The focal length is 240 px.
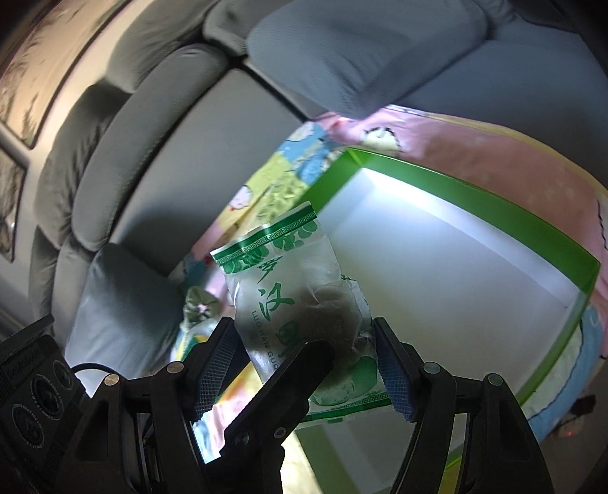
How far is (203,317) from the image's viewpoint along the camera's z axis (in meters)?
0.417

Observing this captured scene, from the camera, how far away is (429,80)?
1.258 feet

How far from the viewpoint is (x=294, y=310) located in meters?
0.106

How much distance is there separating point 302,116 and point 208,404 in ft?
2.155

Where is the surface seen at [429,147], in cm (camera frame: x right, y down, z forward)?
(18.5, -15.0, 29.5)

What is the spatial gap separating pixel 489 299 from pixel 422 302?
2.50 inches

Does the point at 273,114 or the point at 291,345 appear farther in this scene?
the point at 273,114

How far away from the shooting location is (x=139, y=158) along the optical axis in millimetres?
492

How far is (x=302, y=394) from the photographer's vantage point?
0.075 meters

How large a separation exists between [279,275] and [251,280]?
1.5 cm

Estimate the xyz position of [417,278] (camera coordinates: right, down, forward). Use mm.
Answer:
(108, 29, 206)

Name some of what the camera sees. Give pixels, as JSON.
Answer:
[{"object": "clear green-printed packet", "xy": [289, 273]}]

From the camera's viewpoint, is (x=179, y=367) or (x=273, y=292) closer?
(x=179, y=367)

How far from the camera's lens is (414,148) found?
31.9cm

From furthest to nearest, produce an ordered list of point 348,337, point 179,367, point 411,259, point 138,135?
1. point 138,135
2. point 411,259
3. point 348,337
4. point 179,367

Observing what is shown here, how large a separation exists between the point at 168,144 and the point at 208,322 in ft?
1.600

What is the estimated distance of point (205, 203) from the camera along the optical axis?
610mm

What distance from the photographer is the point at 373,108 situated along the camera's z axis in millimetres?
408
